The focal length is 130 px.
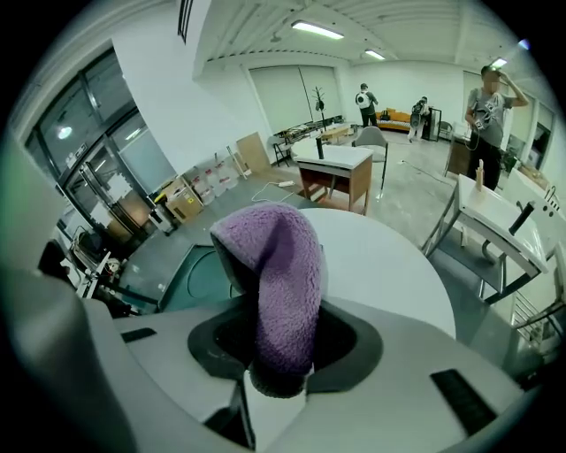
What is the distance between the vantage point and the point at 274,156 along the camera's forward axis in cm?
328.5

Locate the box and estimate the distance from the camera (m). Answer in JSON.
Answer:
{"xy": [173, 279], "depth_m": 0.184}

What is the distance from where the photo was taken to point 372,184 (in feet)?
5.692

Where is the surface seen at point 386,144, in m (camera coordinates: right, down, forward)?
(1.311, -1.098, 1.340)

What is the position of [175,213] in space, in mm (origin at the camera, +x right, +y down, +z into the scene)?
(-1949, -255, 1950)

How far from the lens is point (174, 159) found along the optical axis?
2028 mm

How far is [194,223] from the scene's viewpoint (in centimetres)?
199.6

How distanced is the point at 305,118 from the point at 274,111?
3.598ft

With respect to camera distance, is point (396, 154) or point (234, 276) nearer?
point (234, 276)

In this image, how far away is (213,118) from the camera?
2.072 m

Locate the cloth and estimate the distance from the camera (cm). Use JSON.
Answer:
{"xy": [275, 275], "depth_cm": 7.5}

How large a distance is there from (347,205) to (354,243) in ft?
4.528

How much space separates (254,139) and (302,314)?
11.458 ft

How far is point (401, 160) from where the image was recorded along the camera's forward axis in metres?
1.957

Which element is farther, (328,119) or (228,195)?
(328,119)

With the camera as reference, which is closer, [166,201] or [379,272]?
[379,272]

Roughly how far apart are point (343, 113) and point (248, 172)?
4.393 m

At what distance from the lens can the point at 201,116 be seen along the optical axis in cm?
191.6

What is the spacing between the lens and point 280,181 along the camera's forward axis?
218.1cm
